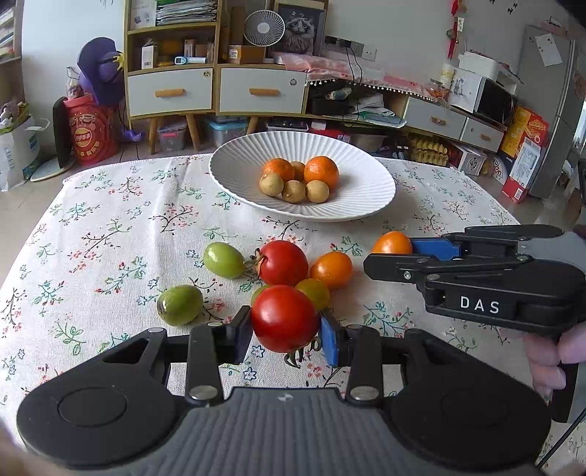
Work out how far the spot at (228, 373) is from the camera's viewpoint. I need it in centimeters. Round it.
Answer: 16 cm.
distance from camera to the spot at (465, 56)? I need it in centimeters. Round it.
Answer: 105 cm.
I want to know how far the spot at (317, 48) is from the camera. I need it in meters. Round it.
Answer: 1.06 m.
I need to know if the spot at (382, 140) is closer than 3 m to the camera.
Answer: Yes.
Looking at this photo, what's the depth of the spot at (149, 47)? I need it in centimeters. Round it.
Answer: 73 cm.
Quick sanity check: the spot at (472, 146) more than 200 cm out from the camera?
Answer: No.
